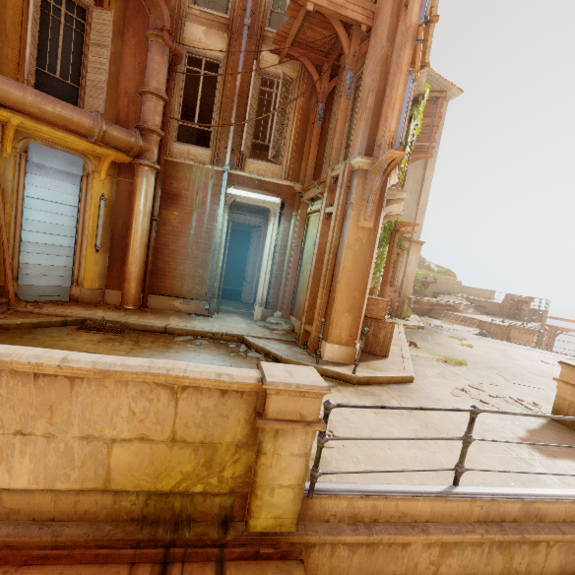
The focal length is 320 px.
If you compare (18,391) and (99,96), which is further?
(99,96)

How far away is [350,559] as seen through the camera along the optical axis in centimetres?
316

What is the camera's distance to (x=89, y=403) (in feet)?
8.49

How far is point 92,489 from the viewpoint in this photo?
2669mm

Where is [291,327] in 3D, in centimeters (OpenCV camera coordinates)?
(13, 123, 959)

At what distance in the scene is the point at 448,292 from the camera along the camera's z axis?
2934 centimetres

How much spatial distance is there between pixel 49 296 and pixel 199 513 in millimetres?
8038

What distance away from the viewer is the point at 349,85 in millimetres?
7882

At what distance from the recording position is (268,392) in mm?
2781

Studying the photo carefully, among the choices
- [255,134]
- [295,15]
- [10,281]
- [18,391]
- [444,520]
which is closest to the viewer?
[18,391]

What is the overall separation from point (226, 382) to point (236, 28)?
10.7m

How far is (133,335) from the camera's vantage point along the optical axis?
721cm

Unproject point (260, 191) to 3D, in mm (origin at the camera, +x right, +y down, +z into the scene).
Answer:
(-833, -2900, 9628)

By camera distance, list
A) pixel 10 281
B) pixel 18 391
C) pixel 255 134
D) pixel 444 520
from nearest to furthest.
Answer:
1. pixel 18 391
2. pixel 444 520
3. pixel 10 281
4. pixel 255 134

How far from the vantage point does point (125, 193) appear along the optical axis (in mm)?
9014

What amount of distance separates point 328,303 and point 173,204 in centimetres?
553

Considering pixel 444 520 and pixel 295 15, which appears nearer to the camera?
pixel 444 520

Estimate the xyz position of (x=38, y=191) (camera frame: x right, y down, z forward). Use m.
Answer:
(-6.26, -2.40, 7.79)

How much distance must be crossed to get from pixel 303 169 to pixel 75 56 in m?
6.72

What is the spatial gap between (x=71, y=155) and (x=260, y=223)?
6.33m

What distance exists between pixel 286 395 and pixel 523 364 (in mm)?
12280

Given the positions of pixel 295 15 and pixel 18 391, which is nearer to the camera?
pixel 18 391

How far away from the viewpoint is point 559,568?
148 inches
